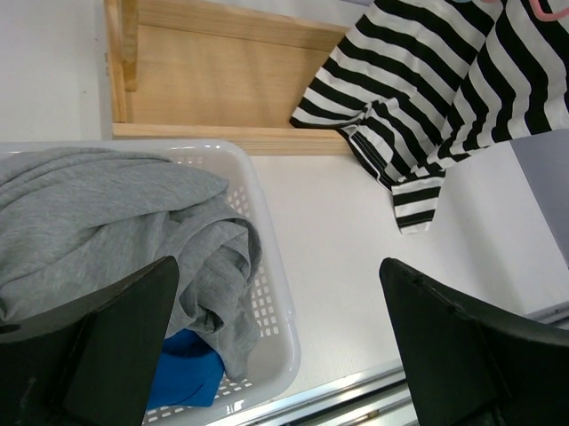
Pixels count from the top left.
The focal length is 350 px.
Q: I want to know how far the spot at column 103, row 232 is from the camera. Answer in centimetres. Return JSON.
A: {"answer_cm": 23.5}
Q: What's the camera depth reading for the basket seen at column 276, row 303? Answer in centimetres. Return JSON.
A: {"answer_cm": 34.1}
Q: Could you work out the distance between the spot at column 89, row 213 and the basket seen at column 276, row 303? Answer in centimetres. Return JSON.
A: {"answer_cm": 18.8}
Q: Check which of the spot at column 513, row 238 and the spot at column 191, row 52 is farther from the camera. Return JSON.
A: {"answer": "spot at column 513, row 238"}
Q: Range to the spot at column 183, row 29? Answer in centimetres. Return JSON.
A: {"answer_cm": 54.0}
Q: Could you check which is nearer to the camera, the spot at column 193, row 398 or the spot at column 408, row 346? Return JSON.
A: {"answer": "spot at column 408, row 346"}
